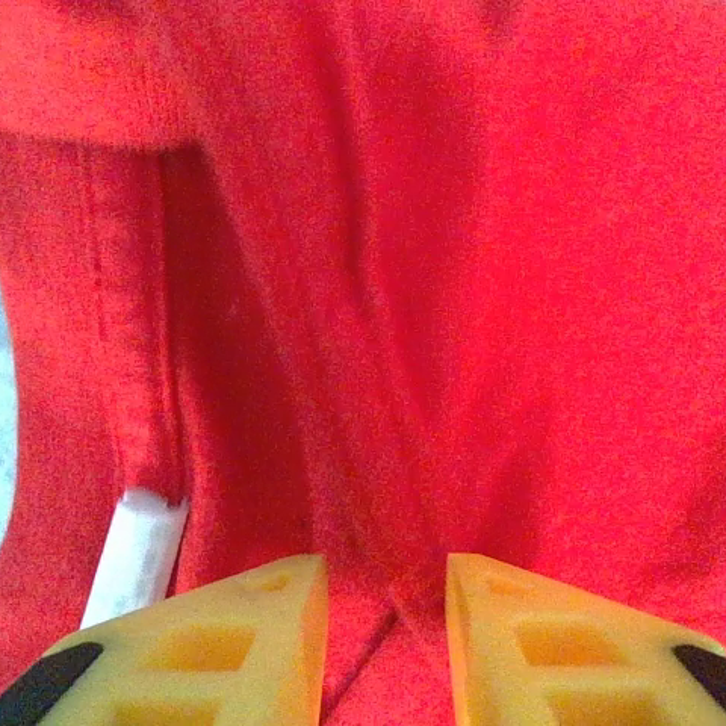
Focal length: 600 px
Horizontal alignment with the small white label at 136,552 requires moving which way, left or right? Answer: left
